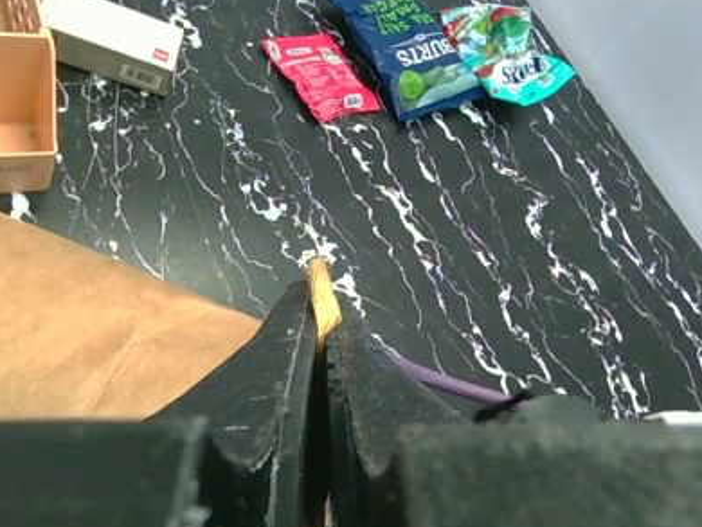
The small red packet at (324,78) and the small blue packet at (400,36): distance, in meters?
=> My estimate is 0.110 m.
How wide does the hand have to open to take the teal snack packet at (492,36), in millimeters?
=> Just about 83 mm.
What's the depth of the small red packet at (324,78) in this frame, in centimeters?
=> I'd say 68.3 cm.
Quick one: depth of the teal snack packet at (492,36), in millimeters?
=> Roughly 804 mm.
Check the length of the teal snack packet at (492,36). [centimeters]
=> Looks like 13.5 cm.
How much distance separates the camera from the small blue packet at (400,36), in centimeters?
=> Maybe 73.8 cm.
